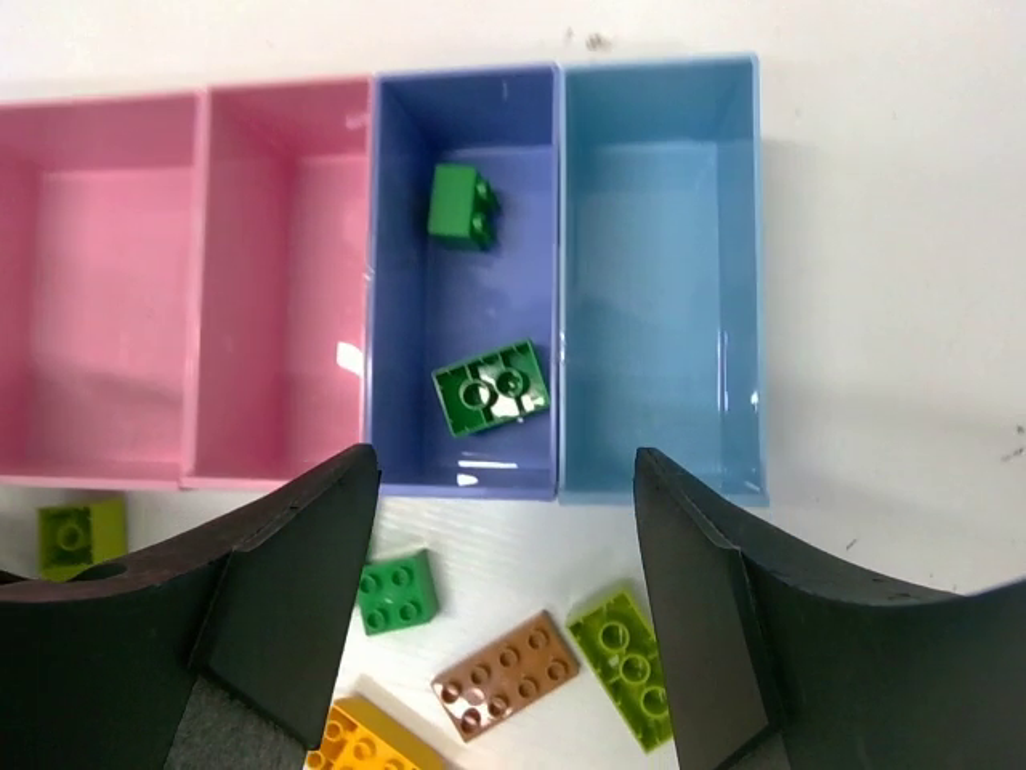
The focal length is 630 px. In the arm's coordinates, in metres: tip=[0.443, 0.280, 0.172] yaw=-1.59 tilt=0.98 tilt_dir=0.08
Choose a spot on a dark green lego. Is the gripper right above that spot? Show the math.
Dark green lego: at (492, 389)
Going straight down, the gripper lands at: (546, 455)
Gap right in the picture ≈ -0.031 m
Gap up in the picture ≈ 0.029 m
Picture right, in the arm's axes = (cos(yaw), sin(yaw)) = (cos(-1.59), sin(-1.59)) = (-0.019, -1.000)
Picture up, in the arm's axes = (-sin(yaw), cos(yaw)) = (1.000, -0.019)
Move = gap right * picture right + gap up * picture up = -0.031 * (-0.019, -1.000) + 0.029 * (1.000, -0.019) = (0.030, 0.030) m
New position = tip + move = (0.443, 0.280) + (0.030, 0.030) = (0.473, 0.310) m
Distance to move = sqrt(0.030^2 + 0.030^2) = 0.042 m
Lined up (within 0.02 m)? 0.042 >= 0.02, so no
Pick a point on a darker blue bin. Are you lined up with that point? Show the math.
Darker blue bin: at (446, 305)
Going straight down, the gripper lands at: (546, 455)
Gap right in the picture ≈ -0.057 m
Gap up in the picture ≈ 0.072 m
Picture right, in the arm's axes = (cos(yaw), sin(yaw)) = (cos(-1.59), sin(-1.59)) = (-0.019, -1.000)
Picture up, in the arm's axes = (-sin(yaw), cos(yaw)) = (1.000, -0.019)
Move = gap right * picture right + gap up * picture up = -0.057 * (-0.019, -1.000) + 0.072 * (1.000, -0.019) = (0.073, 0.056) m
New position = tip + move = (0.443, 0.280) + (0.073, 0.056) = (0.516, 0.336) m
Distance to move = sqrt(0.073^2 + 0.056^2) = 0.092 m
Lined up (within 0.02 m)? 0.092 >= 0.02, so no
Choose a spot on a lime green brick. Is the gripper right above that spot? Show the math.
Lime green brick: at (80, 536)
Going straight down, the gripper lands at: (546, 455)
Gap right in the picture ≈ -0.237 m
Gap up in the picture ≈ -0.044 m
Picture right, in the arm's axes = (cos(yaw), sin(yaw)) = (cos(-1.59), sin(-1.59)) = (-0.019, -1.000)
Picture up, in the arm's axes = (-sin(yaw), cos(yaw)) = (1.000, -0.019)
Move = gap right * picture right + gap up * picture up = -0.237 * (-0.019, -1.000) + (-0.044) * (1.000, -0.019) = (-0.039, 0.238) m
New position = tip + move = (0.443, 0.280) + (-0.039, 0.238) = (0.404, 0.518) m
Distance to move = sqrt((-0.039)^2 + 0.238^2) = 0.241 m
Lined up (within 0.02 m)? 0.241 >= 0.02, so no
